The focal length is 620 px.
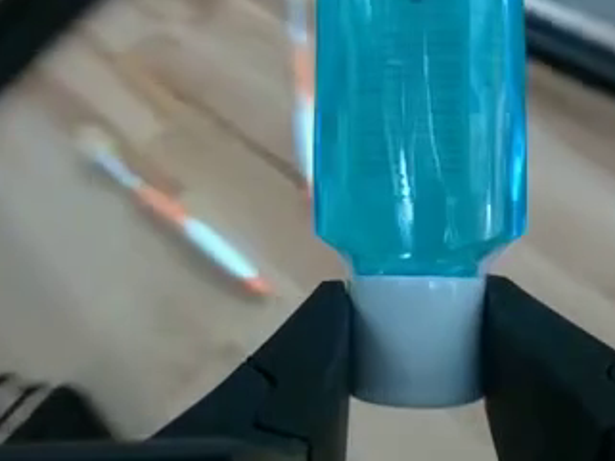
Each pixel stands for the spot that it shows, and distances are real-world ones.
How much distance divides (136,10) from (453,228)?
1.488 feet

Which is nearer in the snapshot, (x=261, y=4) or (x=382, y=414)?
(x=382, y=414)

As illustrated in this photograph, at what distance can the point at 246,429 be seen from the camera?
0.062m

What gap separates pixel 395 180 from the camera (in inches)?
3.70

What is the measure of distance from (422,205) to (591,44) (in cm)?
28.5

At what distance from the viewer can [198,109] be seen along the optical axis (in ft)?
1.369

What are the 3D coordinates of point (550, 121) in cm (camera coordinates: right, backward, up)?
(13.3, -32.6, 6.0)

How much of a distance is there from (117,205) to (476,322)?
0.344 m

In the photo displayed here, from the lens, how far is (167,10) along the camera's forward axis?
0.473 meters

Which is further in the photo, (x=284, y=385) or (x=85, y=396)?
(x=85, y=396)

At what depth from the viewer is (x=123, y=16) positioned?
48.7 cm

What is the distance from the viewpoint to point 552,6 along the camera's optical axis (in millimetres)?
344

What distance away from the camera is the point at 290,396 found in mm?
68

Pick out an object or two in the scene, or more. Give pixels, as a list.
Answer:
- clear blue bottle (424,81)

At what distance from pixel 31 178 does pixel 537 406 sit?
0.430 m

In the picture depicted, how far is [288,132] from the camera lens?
1.261 feet

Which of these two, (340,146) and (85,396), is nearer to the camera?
(340,146)

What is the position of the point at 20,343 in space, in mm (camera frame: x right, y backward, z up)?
(-168, -385, -66)
